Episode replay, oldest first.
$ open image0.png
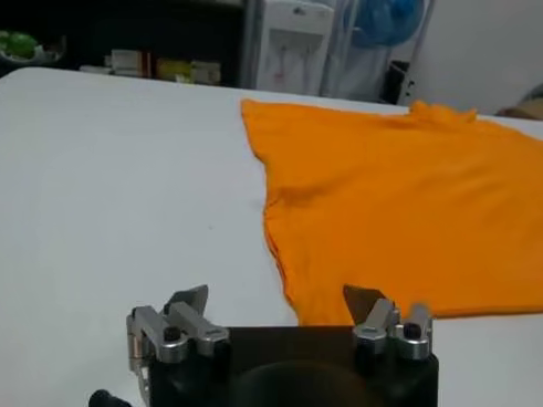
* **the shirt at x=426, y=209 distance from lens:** 15.4 inches
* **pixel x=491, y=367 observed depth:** 9.3 inches
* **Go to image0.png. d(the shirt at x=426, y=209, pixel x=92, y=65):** 73.8 inches
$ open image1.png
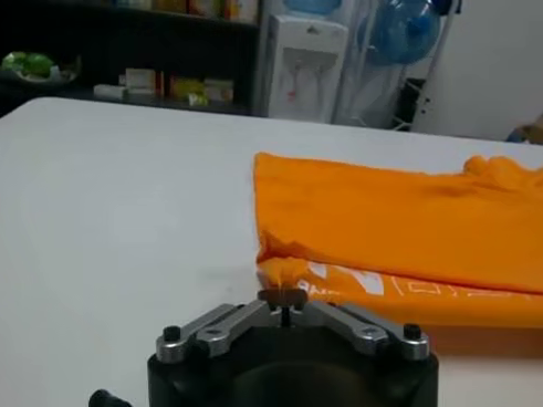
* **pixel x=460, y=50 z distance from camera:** 77.5 inches
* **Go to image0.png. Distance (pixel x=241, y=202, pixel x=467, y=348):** 8.5 inches
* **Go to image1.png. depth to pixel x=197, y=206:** 15.0 inches
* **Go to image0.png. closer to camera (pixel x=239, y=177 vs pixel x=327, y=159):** pixel x=239, y=177
